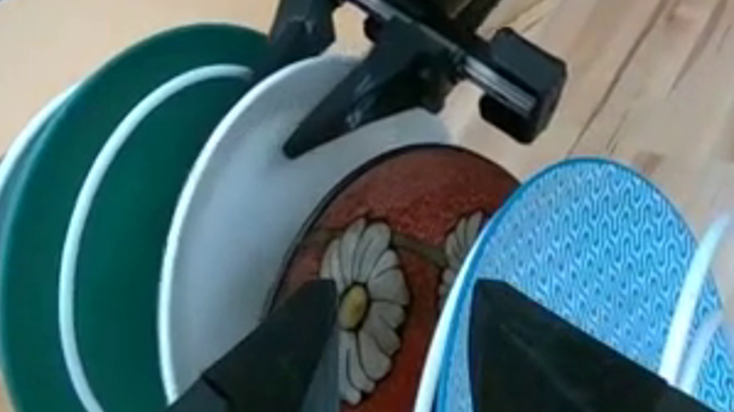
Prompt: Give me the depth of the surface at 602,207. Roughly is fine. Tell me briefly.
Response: Around 0.32 meters.

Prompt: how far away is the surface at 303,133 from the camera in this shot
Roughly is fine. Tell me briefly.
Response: Looks like 0.33 meters.

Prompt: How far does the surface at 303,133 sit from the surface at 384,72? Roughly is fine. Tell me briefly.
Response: About 0.04 meters, straight-line.

